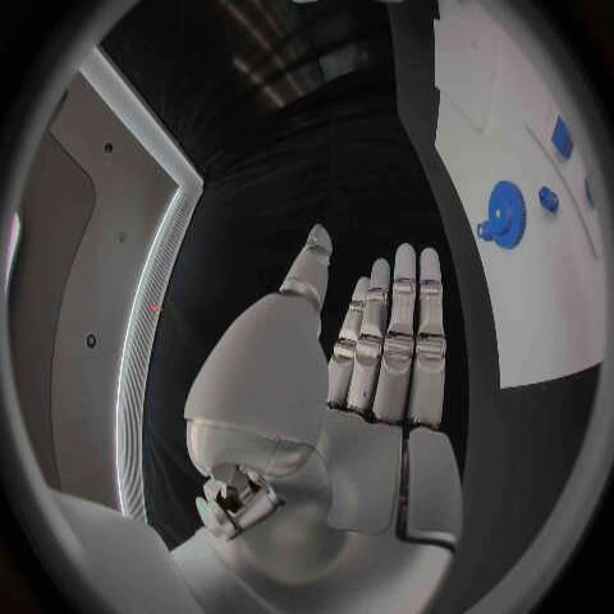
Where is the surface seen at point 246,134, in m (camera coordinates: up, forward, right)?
(1.120, 1.096, -0.510)

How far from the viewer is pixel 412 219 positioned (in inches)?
23.58

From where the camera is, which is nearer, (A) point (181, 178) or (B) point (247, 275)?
(B) point (247, 275)

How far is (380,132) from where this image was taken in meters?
0.78

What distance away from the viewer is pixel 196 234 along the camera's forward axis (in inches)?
46.90

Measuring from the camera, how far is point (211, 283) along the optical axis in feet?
3.07

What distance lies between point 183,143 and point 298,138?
4.071 feet

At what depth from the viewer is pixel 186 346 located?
894 mm

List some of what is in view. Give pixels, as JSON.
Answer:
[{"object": "disc", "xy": [504, 209]}]

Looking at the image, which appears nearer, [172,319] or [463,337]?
[463,337]

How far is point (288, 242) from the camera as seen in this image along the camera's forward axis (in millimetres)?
795

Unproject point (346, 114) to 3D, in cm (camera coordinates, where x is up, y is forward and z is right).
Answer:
(102.3, 86.7, 24.6)

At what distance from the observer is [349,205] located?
0.73 meters

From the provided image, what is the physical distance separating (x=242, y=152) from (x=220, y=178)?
28.6 centimetres

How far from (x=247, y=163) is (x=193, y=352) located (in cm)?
121.8

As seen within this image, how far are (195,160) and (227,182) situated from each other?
0.61 meters

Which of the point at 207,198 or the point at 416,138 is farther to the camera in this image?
the point at 207,198

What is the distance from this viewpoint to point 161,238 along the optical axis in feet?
3.78
